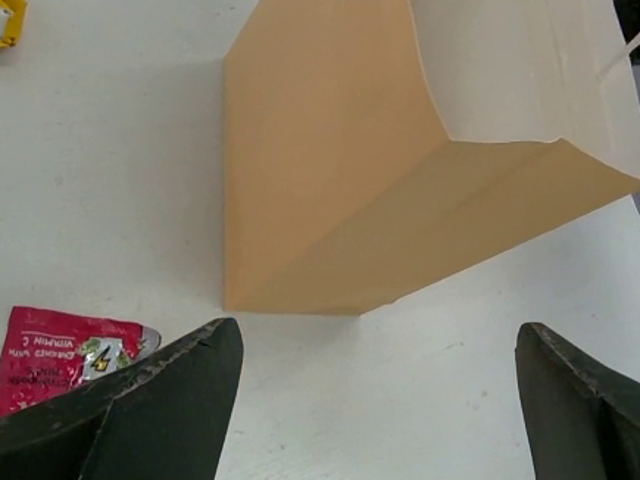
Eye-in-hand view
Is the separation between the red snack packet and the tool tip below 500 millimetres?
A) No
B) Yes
B
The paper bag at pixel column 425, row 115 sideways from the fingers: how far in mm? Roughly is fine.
right: 15 millimetres
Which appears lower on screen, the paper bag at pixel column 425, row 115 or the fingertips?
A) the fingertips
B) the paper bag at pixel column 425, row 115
A
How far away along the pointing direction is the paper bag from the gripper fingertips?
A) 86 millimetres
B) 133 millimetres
A
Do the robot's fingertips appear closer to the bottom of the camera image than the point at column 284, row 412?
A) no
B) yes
A
